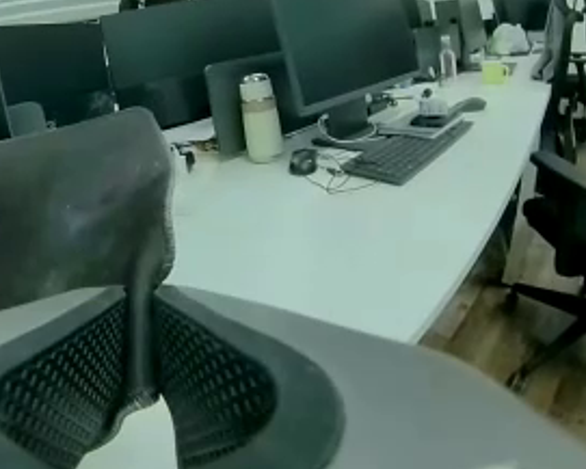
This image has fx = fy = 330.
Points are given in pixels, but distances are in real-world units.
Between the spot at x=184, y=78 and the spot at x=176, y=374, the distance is 0.934 meters.
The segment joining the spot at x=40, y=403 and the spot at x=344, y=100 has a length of 0.749 meters.
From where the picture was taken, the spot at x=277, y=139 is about 0.777 meters away.
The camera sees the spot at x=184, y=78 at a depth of 0.851 meters.
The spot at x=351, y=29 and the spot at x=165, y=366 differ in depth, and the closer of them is the spot at x=165, y=366.
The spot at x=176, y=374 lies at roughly 0.105 meters from the camera.
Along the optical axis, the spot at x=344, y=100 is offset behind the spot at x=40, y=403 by 0.650 meters.
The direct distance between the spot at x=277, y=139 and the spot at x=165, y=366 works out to 0.720 meters.
